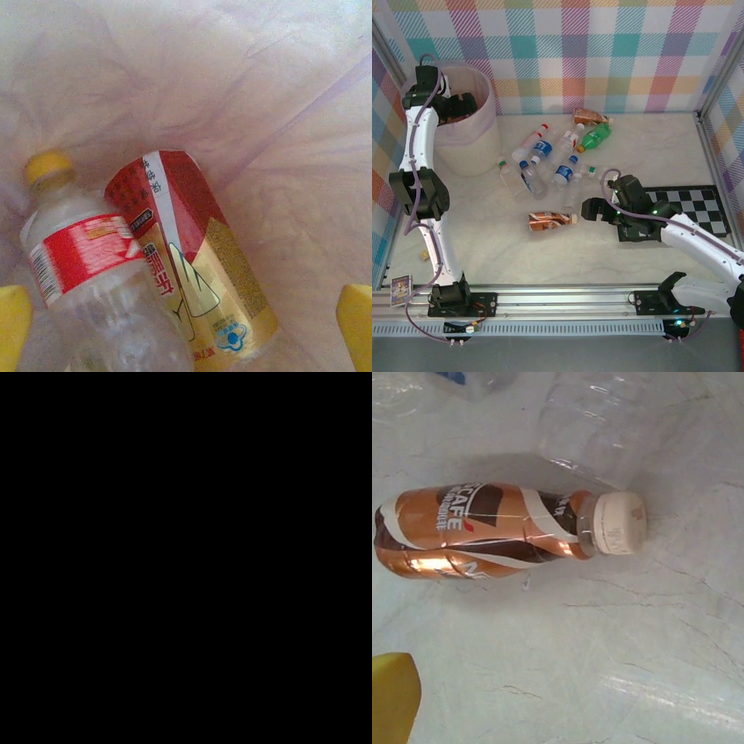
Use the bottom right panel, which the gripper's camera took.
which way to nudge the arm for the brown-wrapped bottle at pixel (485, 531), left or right left
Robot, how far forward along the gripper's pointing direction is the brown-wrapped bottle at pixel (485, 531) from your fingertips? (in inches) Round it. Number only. 5
